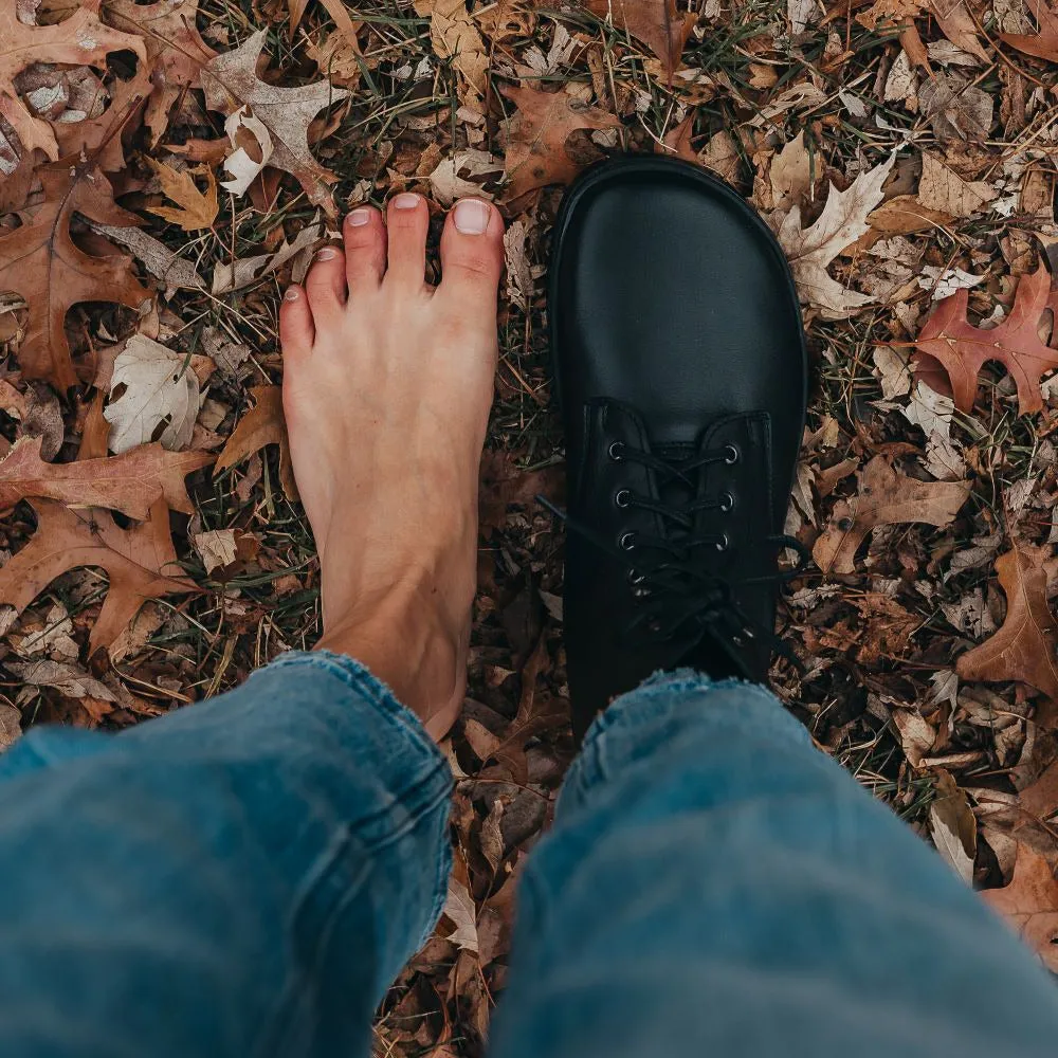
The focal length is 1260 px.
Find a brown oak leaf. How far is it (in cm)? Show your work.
Location: (274, 112)
Opposite edges: (225, 53), (333, 214)
Span in pixels = √((333 - 225)² + (214 - 53)²) = 194 px
Physical span ≈ 8.5 cm
Depth = focal length × physical span / span in pixels = 1260 × 8.5 / 194 = 55.2 cm
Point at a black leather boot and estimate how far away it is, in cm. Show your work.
Location: (672, 427)
Opposite edges: (672, 161), (672, 664)
Span in pixels = 664 - 161 = 503 px
Physical span ≈ 23.1 cm
Depth = focal length × physical span / span in pixels = 1260 × 23.1 / 503 = 57.9 cm
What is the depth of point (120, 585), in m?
0.581
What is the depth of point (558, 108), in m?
0.557
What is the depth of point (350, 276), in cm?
58.6
